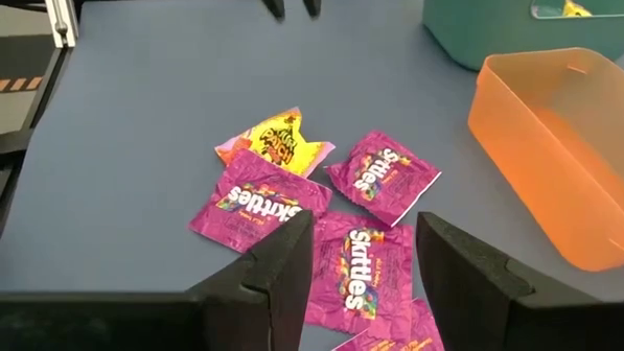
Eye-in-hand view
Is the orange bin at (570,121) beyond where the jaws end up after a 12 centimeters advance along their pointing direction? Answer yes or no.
Yes.
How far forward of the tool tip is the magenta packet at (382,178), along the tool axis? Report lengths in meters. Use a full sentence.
Depth-wise, along the approach, the magenta packet at (382,178) lies in front of the fingers by 0.155 meters.
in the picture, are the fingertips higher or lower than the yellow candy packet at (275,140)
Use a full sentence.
In the picture, the fingertips appear lower than the yellow candy packet at (275,140).
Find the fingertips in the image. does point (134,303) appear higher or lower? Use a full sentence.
In the image, point (134,303) appears lower than the fingertips.
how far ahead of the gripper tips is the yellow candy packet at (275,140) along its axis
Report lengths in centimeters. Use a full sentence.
Only counting the approach direction, the yellow candy packet at (275,140) is forward of the fingertip plane by 16.9 centimeters.
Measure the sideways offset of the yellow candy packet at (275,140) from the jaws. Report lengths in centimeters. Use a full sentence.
The TCP must translate sideways to align with the yellow candy packet at (275,140), by 6.1 centimeters to the left.
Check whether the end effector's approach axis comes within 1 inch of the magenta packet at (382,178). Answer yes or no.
No.
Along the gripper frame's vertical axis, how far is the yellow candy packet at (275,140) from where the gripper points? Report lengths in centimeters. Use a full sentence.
The up/down move of the end effector in its own frame that lines it up with the yellow candy packet at (275,140) is 2.3 centimeters down.
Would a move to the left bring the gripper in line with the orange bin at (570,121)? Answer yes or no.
No.
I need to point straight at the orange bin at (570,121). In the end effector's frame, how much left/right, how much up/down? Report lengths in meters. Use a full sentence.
The in-plane displacement from the gripper axis to the orange bin at (570,121) amounts to 0.224 meters to the right and 0.023 meters down.
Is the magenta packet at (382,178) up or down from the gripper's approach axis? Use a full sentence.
In gripper coordinates, pointing straight at the magenta packet at (382,178) requires the gripper to move down.
